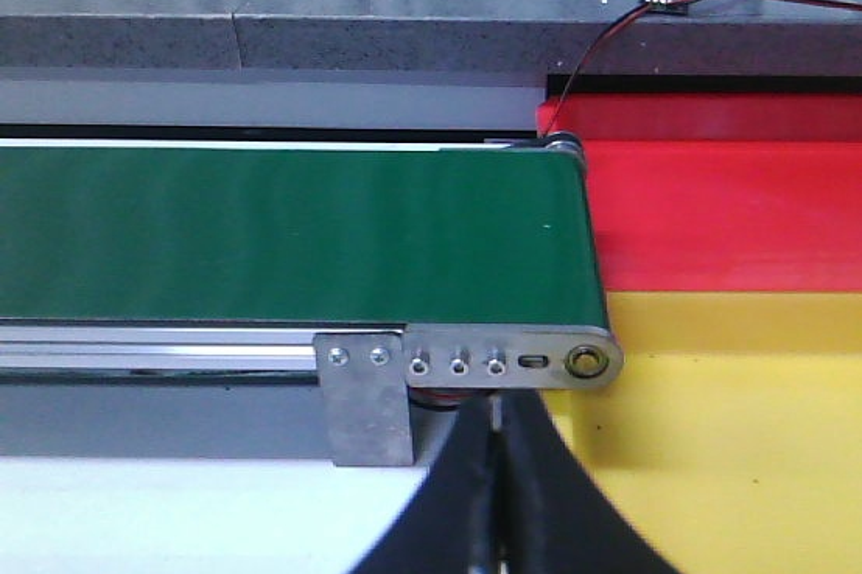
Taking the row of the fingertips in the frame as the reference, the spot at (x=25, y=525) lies below it.
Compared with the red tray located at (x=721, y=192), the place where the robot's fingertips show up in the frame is lower.
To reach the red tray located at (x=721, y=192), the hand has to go right.
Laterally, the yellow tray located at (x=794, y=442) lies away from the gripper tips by 12 cm right.
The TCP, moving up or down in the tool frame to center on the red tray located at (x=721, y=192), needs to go 8 cm down.
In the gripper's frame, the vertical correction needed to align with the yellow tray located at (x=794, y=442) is 12 cm down.
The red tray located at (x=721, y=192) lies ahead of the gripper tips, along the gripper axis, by 40 cm.
